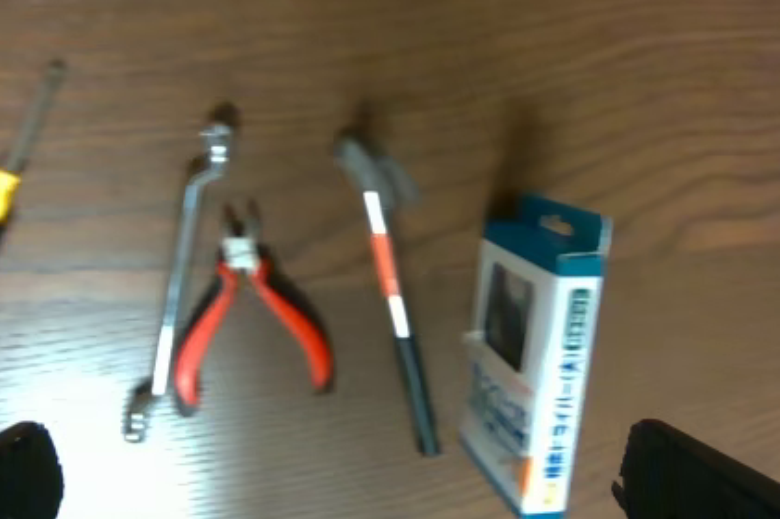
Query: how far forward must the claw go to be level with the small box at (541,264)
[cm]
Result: 16.5
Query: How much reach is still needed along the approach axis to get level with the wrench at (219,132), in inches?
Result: 7.8
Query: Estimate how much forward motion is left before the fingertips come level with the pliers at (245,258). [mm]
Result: 190
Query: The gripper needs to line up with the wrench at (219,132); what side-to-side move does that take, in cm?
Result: 5.1 left
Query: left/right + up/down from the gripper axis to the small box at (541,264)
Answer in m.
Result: 0.092 right; 0.044 down
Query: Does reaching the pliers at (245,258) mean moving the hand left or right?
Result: left
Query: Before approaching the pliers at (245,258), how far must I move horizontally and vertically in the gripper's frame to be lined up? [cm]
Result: 4.1 left; 5.3 down
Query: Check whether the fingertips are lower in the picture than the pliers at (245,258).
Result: yes
